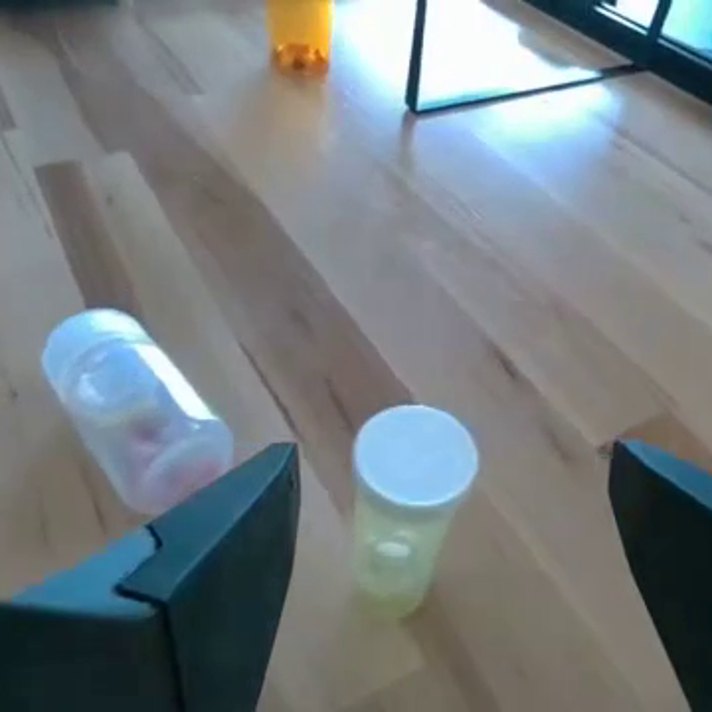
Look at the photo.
If the yellow-green bottle at <408, 503> is towed to the right on screen, is it being pulled toward the pink-tinted bottle at <135, 412>?
Answer: no
If the yellow-green bottle at <408, 503> tows the pink-tinted bottle at <135, 412> behind it, which way is the pair heading in the image, left or right?
Answer: right
